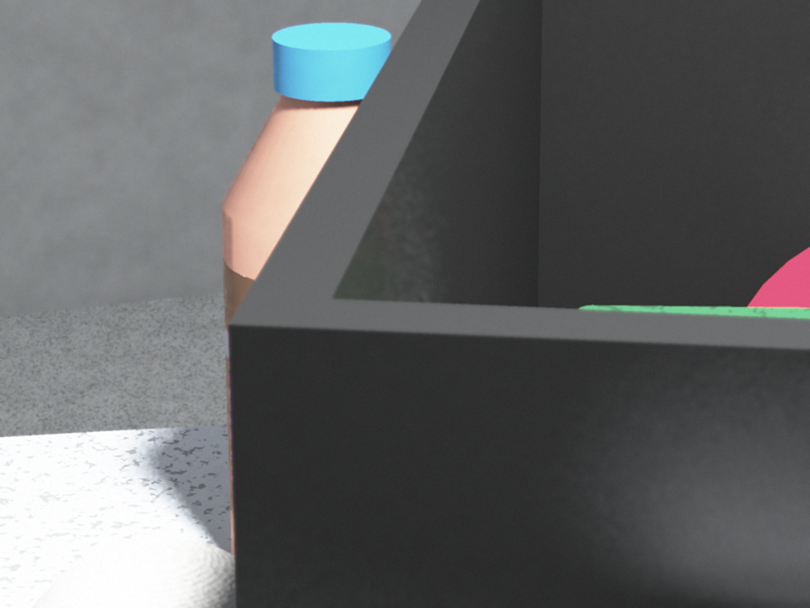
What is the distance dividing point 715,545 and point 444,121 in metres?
0.16

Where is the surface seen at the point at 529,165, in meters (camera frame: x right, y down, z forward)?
(0.035, -0.039, 0.706)

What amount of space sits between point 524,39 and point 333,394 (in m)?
0.33

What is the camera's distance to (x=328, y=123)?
0.63m

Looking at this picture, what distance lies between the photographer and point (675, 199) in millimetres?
742

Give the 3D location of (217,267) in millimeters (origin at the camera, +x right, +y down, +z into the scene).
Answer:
(-262, -52, 3540)

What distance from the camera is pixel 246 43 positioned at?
3.45m

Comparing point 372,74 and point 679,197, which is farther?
point 679,197

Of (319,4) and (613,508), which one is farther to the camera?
(319,4)

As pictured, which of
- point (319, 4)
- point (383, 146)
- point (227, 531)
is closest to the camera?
point (383, 146)

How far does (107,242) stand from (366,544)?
10.310ft

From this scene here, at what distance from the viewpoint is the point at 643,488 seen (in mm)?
354

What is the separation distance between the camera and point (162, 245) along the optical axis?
3.50 meters

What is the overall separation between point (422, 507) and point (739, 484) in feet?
0.15

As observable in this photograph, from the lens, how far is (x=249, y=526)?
1.195ft

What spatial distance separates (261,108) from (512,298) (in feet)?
9.32

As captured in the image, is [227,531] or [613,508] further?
[227,531]

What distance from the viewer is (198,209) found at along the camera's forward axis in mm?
3503

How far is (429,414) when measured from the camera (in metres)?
0.35

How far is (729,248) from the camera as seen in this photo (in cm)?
74.4

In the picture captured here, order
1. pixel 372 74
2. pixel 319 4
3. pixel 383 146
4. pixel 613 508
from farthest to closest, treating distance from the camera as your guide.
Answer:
pixel 319 4, pixel 372 74, pixel 383 146, pixel 613 508

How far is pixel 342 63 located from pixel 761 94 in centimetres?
15.5

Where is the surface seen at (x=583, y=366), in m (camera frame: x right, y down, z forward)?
(0.025, 0.009, 0.349)
